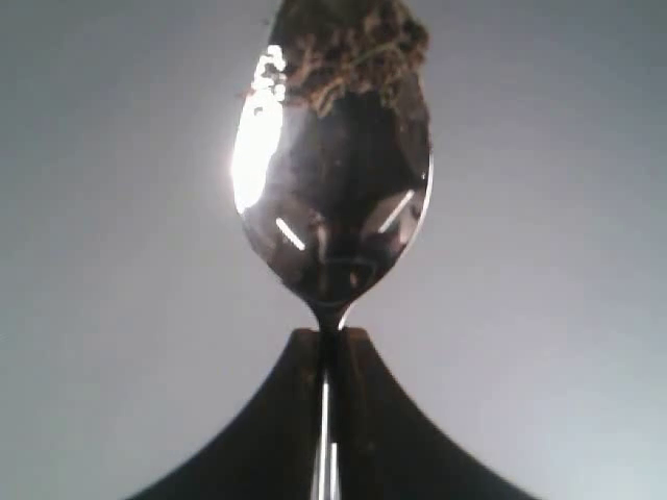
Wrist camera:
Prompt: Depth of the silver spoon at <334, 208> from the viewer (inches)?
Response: 4.3 inches

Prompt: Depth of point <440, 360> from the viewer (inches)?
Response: 22.3 inches

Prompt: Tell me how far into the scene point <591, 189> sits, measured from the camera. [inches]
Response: 23.0 inches

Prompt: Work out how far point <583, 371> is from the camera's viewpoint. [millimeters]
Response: 578 millimeters

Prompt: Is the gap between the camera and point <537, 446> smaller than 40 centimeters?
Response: no

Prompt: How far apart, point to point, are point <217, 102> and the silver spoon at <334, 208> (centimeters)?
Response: 48.3 centimeters

